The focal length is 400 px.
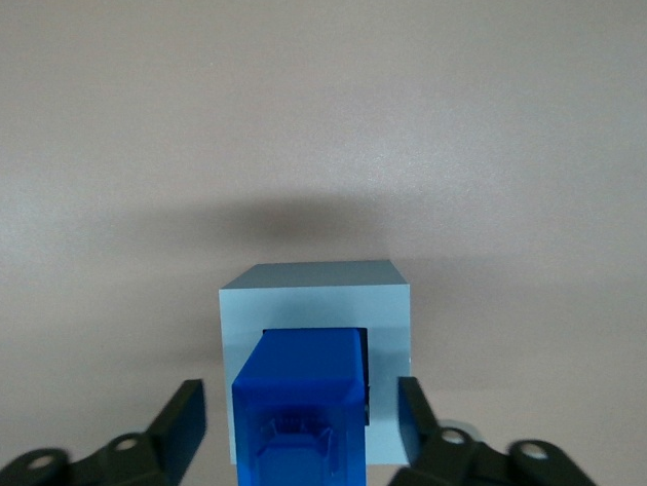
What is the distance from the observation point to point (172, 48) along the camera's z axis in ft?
0.831

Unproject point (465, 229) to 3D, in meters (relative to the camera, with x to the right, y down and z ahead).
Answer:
(0.092, -0.009, 0.255)

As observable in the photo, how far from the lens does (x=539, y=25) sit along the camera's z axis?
24.0 cm

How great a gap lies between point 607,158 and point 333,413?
0.778 ft

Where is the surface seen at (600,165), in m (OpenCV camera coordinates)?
(0.175, -0.049, 0.246)

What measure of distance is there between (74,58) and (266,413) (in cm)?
25.9

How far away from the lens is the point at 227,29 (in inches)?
9.85

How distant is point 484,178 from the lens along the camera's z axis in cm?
25.1

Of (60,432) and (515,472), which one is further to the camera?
(60,432)

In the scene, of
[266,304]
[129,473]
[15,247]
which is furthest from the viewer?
[15,247]

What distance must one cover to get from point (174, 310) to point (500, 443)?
243 millimetres

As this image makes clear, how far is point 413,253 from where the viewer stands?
0.848 ft

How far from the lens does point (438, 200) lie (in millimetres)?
254

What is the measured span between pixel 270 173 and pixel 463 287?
0.147 meters

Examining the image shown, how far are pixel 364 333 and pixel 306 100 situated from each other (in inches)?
5.97

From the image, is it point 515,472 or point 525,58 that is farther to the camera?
point 525,58

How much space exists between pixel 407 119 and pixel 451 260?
9.5 centimetres

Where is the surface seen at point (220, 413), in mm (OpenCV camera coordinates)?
(-73, 120, 277)

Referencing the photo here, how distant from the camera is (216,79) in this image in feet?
0.833

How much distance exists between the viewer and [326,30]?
0.811 ft

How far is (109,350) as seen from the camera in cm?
27.7

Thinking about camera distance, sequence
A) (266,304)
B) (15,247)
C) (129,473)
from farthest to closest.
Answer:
1. (15,247)
2. (266,304)
3. (129,473)

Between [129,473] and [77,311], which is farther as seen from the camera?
[77,311]
